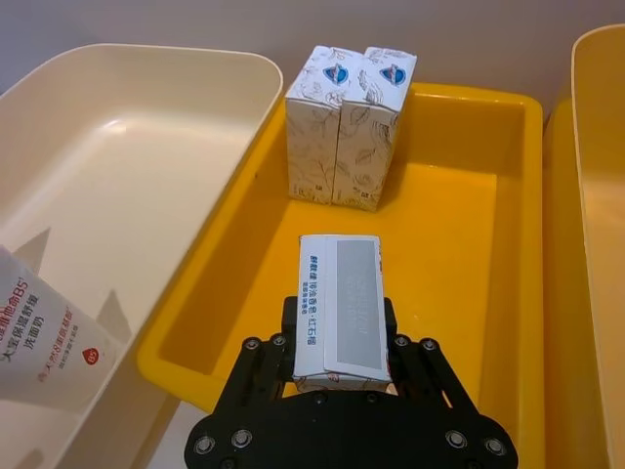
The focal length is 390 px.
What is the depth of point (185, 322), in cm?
20.2
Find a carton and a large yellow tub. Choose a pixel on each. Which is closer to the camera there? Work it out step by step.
Carton: at (374, 100), depth ≈ 22.2 cm
Large yellow tub: at (456, 220), depth ≈ 29.0 cm
Compare the depths: 22.2 < 29.0
Closer: carton
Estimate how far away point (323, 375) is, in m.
0.140
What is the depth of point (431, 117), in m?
0.287
